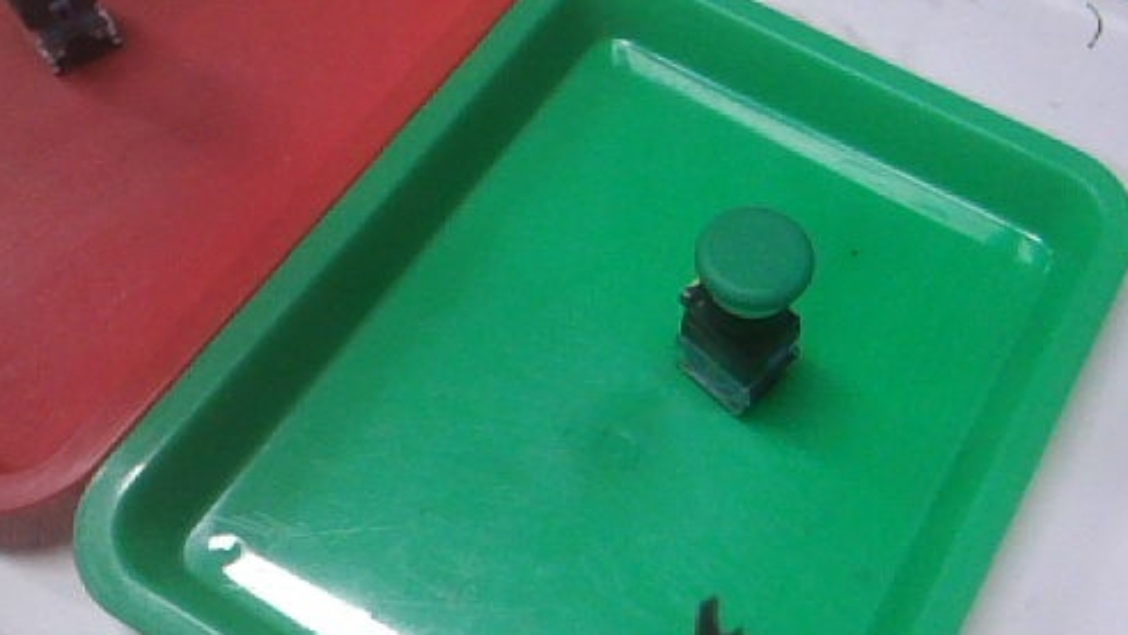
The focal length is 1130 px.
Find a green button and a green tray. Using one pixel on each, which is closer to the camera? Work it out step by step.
Green button: at (755, 257), depth ≈ 35.3 cm
Green tray: at (439, 482), depth ≈ 39.1 cm
Depths: 35.3 < 39.1
Answer: green button
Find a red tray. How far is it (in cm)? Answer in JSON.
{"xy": [122, 196], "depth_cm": 43.2}
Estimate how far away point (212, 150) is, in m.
0.445
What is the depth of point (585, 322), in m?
0.424
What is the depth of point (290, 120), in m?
0.453
